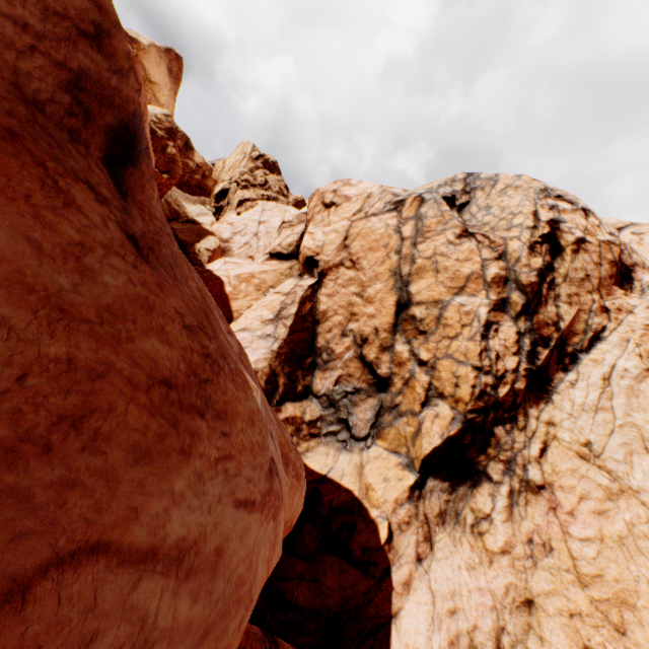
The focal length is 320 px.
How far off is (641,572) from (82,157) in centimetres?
2087

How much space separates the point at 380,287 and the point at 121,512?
57.9 ft

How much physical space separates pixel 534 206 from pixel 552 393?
9.93m

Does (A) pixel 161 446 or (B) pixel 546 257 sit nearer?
(A) pixel 161 446

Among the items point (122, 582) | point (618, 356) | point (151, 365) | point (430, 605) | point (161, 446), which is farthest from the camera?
point (618, 356)

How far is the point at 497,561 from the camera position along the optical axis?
13469 millimetres

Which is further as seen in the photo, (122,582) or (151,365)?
(151,365)

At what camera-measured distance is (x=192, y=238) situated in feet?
129

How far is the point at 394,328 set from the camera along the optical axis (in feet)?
57.9

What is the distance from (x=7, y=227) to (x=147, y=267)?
1058 mm

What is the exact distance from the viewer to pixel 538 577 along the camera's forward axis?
42.5 feet

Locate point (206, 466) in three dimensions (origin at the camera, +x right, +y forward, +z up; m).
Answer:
(-0.86, 2.37, -1.04)

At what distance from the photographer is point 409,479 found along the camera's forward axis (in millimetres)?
15148

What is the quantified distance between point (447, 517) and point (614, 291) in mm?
14981

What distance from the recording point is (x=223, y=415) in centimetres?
282

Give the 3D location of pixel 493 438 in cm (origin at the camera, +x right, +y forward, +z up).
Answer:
(793, 1524, -536)

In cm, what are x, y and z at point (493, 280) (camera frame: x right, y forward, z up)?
(862, 1656, 225)

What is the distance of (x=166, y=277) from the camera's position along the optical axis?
300 cm

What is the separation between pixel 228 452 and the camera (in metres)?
2.67

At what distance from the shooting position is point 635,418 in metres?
15.4

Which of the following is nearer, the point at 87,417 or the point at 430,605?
the point at 87,417

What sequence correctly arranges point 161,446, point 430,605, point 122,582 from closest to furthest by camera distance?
point 122,582
point 161,446
point 430,605

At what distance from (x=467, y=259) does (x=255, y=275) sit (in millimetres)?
14212
